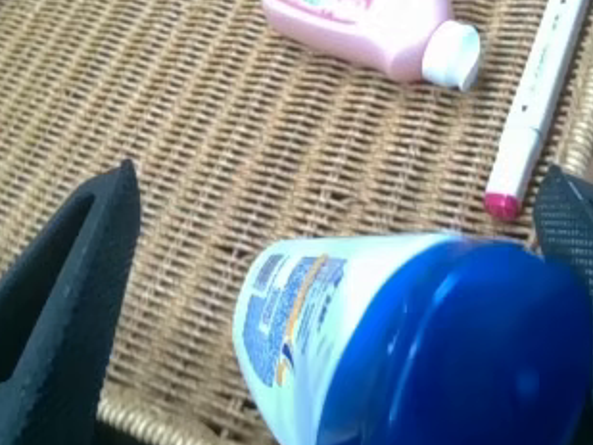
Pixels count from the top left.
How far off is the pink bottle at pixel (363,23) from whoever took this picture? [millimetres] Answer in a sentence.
The distance between the lens and the pink bottle at pixel (363,23) is 285 mm.
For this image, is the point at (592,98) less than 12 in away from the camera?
Yes
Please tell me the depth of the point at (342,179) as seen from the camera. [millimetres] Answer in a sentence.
The point at (342,179) has a depth from the camera of 291 mm.
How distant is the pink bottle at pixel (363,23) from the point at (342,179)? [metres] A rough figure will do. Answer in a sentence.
The vector from the point at (342,179) to the pink bottle at pixel (363,23) has a length of 0.07 m.
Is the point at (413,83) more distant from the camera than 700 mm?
No
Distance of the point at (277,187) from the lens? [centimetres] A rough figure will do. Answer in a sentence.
The z-distance from the camera to the point at (277,187) is 30 cm.
